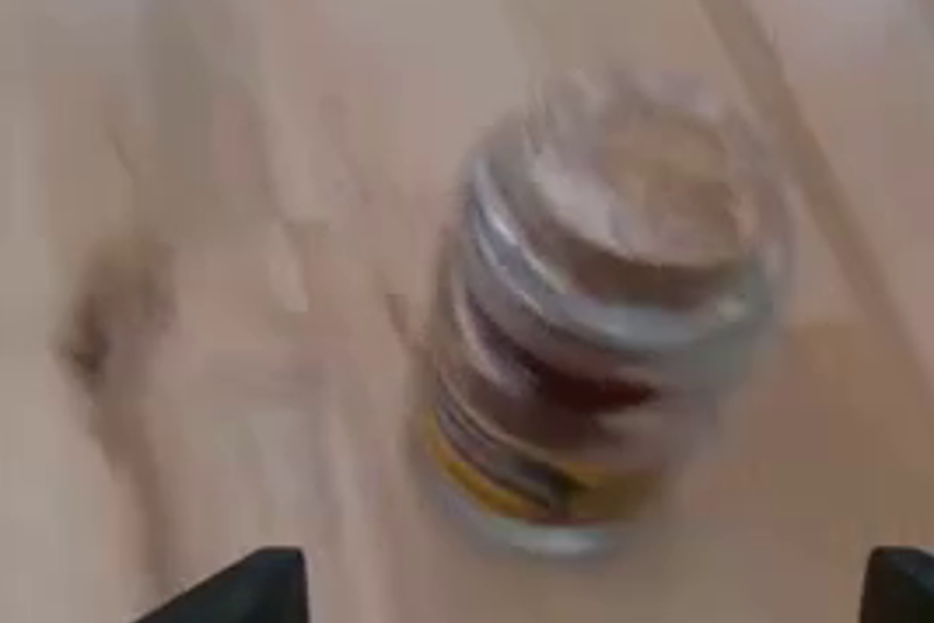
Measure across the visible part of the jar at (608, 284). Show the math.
True size ≈ 6.5 cm
Edges: (559, 553), (646, 81)
Apparent size = √((646 − 559)² + (553 − 81)²) = 480 px
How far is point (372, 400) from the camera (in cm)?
17.3
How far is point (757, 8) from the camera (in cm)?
24.5
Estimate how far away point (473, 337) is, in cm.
13.4
